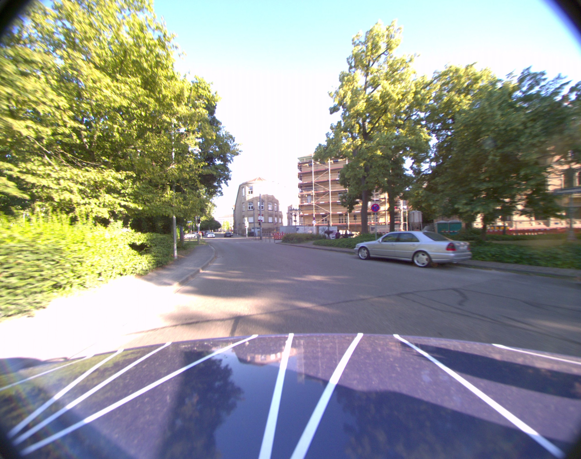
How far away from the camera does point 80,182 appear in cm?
599

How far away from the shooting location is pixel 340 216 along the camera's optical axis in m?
38.1

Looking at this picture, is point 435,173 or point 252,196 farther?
point 252,196

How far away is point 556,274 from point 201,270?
12.5 meters

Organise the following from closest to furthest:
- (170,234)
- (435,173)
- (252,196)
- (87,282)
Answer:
(87,282), (170,234), (435,173), (252,196)

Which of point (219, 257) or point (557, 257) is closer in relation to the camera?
point (557, 257)

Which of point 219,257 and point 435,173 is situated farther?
point 435,173

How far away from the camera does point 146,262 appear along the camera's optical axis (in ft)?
23.7

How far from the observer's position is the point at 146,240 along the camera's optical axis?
734 cm

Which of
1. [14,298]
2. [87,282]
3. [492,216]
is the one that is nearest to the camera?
[14,298]

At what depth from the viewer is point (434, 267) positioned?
859 cm

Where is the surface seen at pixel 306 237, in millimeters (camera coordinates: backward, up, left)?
(-24126, -667, -1712)

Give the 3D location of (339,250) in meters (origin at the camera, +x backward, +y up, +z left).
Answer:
(-14.74, -1.33, -3.44)

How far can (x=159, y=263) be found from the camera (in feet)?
25.4

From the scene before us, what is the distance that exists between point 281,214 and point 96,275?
63.3 metres

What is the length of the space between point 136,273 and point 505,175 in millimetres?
14097

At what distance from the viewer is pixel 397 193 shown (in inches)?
587

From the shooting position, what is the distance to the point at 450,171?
34.6ft

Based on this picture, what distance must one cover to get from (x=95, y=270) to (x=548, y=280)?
12.7 m

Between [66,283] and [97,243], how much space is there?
4.95 ft

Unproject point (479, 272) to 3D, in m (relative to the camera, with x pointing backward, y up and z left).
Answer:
(-7.39, -1.49, -6.82)

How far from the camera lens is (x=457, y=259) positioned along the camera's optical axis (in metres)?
6.87

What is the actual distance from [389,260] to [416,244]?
130 cm
